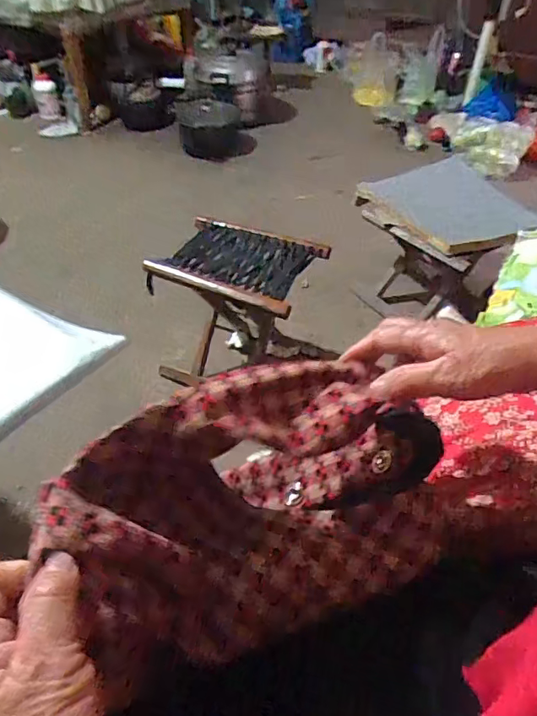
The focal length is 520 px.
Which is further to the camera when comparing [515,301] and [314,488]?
[515,301]

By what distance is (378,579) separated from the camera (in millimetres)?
381

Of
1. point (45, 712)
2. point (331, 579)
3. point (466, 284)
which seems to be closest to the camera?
point (45, 712)

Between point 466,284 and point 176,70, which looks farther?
point 176,70

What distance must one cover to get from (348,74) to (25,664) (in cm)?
282.1

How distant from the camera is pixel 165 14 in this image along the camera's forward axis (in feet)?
6.573

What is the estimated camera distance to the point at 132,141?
7.375 ft

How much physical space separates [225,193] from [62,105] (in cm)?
79.3

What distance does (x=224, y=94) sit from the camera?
1909 mm

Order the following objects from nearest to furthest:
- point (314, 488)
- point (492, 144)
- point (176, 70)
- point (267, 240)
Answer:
point (314, 488) < point (267, 240) < point (492, 144) < point (176, 70)

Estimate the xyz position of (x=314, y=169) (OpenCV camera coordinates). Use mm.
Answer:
(187, -766, 2095)

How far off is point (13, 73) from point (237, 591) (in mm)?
2395

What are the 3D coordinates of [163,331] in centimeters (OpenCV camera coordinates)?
(-26.1, -6.6, 128.3)

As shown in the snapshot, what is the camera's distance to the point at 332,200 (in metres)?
1.907

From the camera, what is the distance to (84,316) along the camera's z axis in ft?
4.232

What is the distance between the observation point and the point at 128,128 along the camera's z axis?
2233 millimetres

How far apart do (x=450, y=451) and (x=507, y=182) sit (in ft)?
6.826

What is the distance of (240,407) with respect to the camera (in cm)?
35.0

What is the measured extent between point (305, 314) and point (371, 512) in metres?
0.994

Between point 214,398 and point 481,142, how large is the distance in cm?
208.7

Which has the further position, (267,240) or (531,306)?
(267,240)

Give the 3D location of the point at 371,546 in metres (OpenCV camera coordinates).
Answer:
(0.077, 0.143, 0.390)

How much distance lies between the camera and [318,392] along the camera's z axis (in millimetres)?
380
